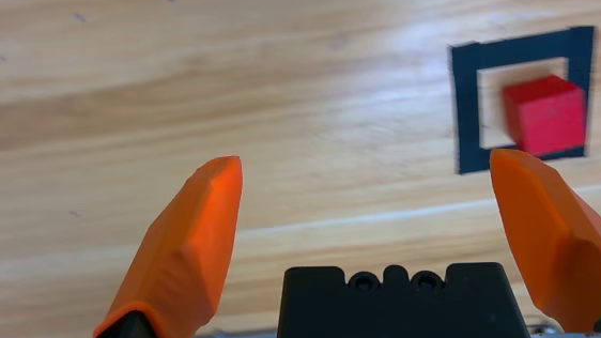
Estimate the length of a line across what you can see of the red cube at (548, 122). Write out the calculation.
True size ≈ 5.4 cm
Edge pixels: (538, 79), (556, 152)
Size in pixels = sqrt((556 - 538)^2 + (152 - 79)^2) = 75 px
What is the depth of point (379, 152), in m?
0.33
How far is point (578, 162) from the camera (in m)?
0.33
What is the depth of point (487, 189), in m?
0.34
